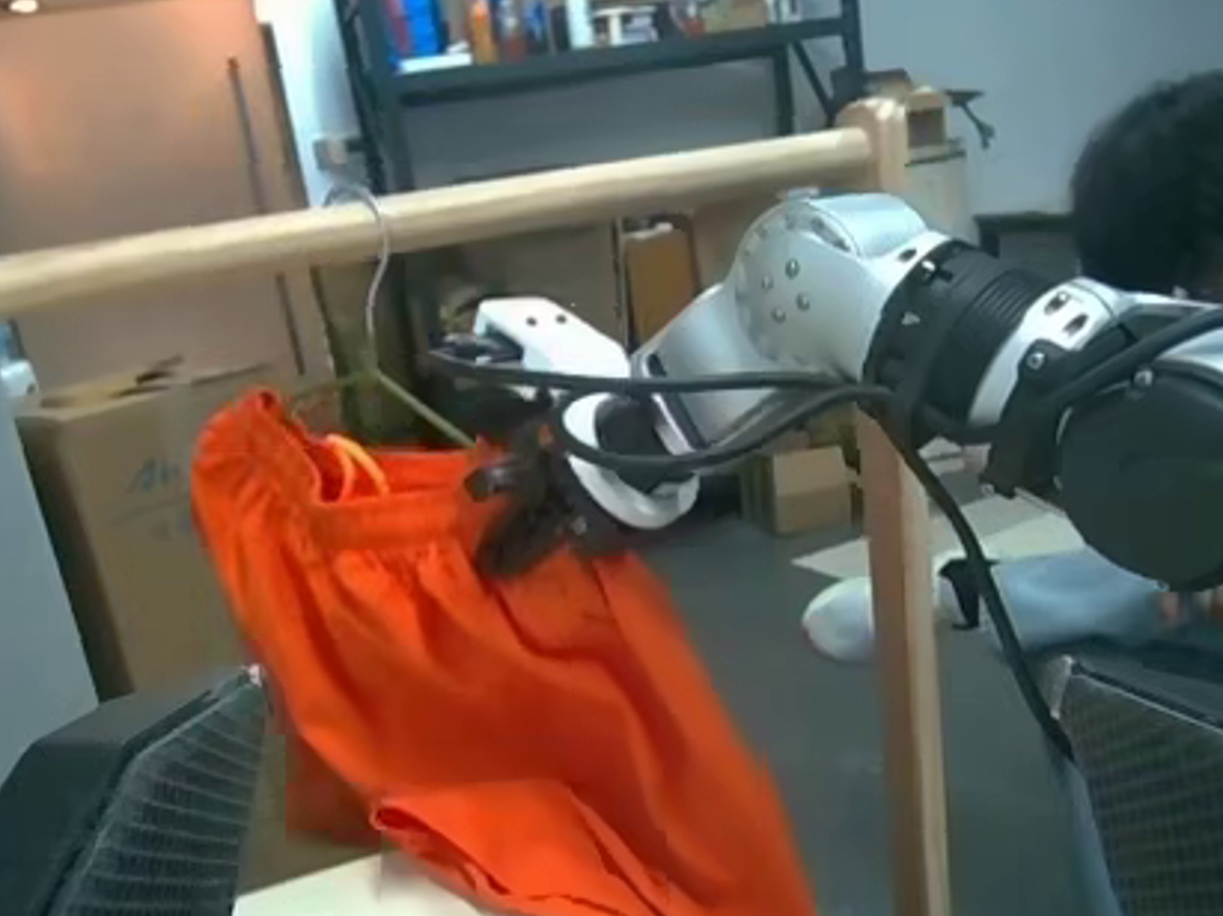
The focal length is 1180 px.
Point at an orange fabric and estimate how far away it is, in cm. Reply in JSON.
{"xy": [528, 727], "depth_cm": 51.8}
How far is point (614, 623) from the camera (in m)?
0.49
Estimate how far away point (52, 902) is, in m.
0.07
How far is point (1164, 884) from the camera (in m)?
0.09
